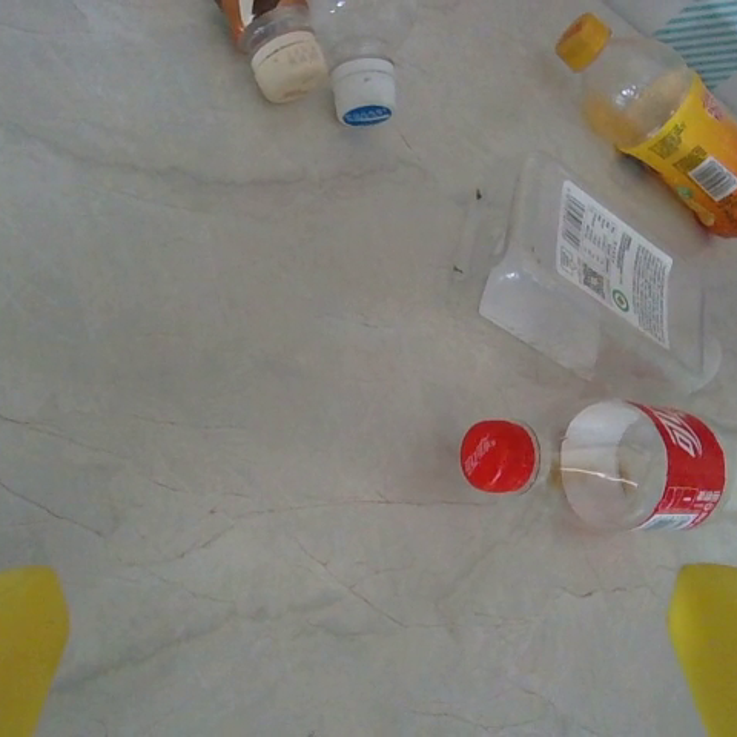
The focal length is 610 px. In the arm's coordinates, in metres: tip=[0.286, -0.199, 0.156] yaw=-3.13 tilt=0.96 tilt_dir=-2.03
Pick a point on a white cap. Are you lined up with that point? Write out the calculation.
White cap: pixel (363, 85)
Where the gripper would land, going straight down: (145, 599)
Gap right in the image ≈ 0.065 m
Gap up in the image ≈ 0.228 m
Image right, in the arm's axes = (cos(yaw), sin(yaw)) = (cos(-3.13), sin(-3.13)) = (-1.000, -0.012)
Image up, in the arm's axes = (-sin(yaw), cos(yaw)) = (0.012, -1.000)
Move = gap right * image right + gap up * image up = 0.065 * (-1.000, -0.012) + 0.228 * (0.012, -1.000) = (-0.062, -0.229) m
Goal = tip + move = (0.286, -0.199) + (-0.062, -0.229) = (0.224, -0.428) m
Distance to move = sqrt((-0.062)^2 + (-0.229)^2) = 0.237 m
Lined up (within 0.02 m)? 0.237 >= 0.02, so no
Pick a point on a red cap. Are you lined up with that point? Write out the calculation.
Red cap: pixel (501, 455)
Where the gripper would land, going straight down: (145, 599)
Gap right in the image ≈ 0.121 m
Gap up in the image ≈ 0.054 m
Image right, in the arm's axes = (cos(yaw), sin(yaw)) = (cos(-3.13), sin(-3.13)) = (-1.000, -0.012)
Image up, in the arm's axes = (-sin(yaw), cos(yaw)) = (0.012, -1.000)
Move = gap right * image right + gap up * image up = 0.121 * (-1.000, -0.012) + 0.054 * (0.012, -1.000) = (-0.120, -0.055) m
Goal = tip + move = (0.286, -0.199) + (-0.120, -0.055) = (0.166, -0.254) m
Distance to move = sqrt((-0.120)^2 + (-0.055)^2) = 0.132 m
Lined up (within 0.02 m)? 0.132 >= 0.02, so no
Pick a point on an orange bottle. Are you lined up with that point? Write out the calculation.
Orange bottle: pixel (685, 129)
Where the gripper would land, going straight down: (145, 599)
Gap right in the image ≈ 0.295 m
Gap up in the image ≈ 0.288 m
Image right, in the arm's axes = (cos(yaw), sin(yaw)) = (cos(-3.13), sin(-3.13)) = (-1.000, -0.012)
Image up, in the arm's axes = (-sin(yaw), cos(yaw)) = (0.012, -1.000)
Move = gap right * image right + gap up * image up = 0.295 * (-1.000, -0.012) + 0.288 * (0.012, -1.000) = (-0.292, -0.292) m
Goal = tip + move = (0.286, -0.199) + (-0.292, -0.292) = (-0.006, -0.491) m
Distance to move = sqrt((-0.292)^2 + (-0.292)^2) = 0.413 m
Lined up (within 0.02 m)? 0.413 >= 0.02, so no
